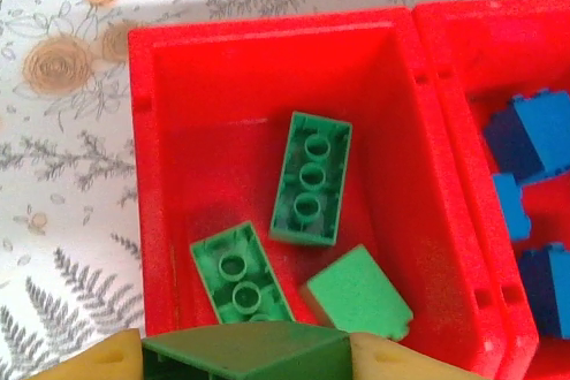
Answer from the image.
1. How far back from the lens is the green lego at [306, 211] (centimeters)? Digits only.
22.3
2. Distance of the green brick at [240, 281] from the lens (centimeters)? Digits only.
21.1
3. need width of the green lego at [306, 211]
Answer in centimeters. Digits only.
3.1
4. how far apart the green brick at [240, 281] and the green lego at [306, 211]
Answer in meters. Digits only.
0.048
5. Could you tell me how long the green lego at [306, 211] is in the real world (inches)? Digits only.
2.6
